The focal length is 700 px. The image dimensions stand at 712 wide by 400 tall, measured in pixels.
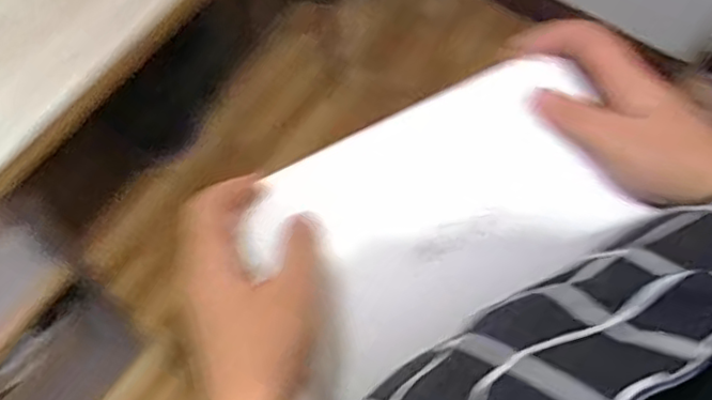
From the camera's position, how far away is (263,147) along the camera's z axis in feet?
6.043

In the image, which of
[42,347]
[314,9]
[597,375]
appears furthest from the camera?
[314,9]

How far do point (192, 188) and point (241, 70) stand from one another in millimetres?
345

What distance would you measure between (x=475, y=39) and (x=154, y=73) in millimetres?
826

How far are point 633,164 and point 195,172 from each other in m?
1.531

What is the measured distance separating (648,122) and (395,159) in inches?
5.39

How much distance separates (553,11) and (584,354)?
178.6 cm

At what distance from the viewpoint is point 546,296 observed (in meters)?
0.254

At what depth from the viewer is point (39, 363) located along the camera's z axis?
3.614 ft

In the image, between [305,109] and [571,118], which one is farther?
[305,109]

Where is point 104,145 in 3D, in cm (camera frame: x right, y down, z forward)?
(-62.9, -13.5, 169.9)

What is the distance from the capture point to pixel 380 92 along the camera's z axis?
182.3 centimetres

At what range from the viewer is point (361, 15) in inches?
64.15

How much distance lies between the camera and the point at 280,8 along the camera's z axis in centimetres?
159.4

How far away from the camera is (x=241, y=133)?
5.873 ft

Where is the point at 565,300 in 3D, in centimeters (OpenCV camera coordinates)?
(7.4, 3.6, 25.3)

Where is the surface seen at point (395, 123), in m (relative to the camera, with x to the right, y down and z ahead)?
(0.023, -0.046, 0.419)

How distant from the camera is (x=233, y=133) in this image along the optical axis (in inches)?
70.45

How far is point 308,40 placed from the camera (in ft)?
5.524

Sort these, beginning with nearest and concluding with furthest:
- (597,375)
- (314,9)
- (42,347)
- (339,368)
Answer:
1. (597,375)
2. (339,368)
3. (42,347)
4. (314,9)

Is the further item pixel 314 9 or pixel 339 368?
pixel 314 9

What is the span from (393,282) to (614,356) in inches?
6.40

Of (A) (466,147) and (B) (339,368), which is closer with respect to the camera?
(B) (339,368)
